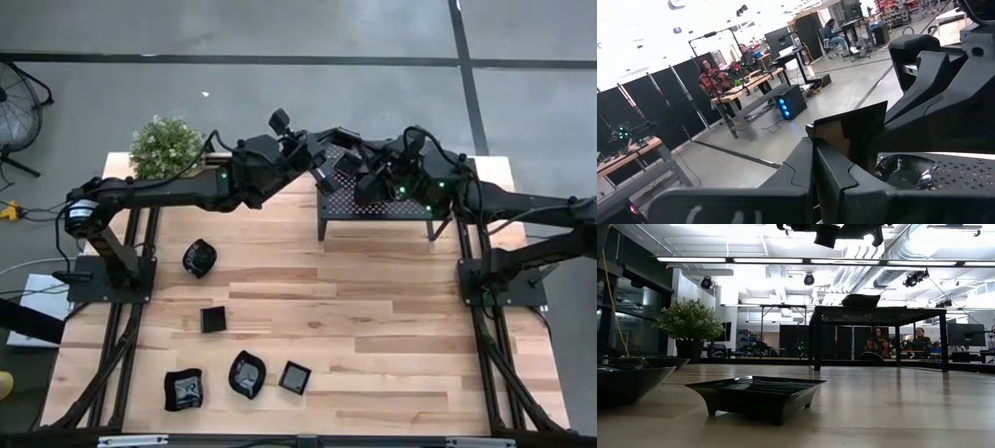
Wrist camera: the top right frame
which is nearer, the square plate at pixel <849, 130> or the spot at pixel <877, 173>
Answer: the square plate at pixel <849, 130>
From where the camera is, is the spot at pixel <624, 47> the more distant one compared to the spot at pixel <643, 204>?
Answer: yes
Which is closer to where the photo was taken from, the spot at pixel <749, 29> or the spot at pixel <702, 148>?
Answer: the spot at pixel <702, 148>
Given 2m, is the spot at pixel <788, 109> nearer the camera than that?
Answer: no
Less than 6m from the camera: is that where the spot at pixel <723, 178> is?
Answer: yes
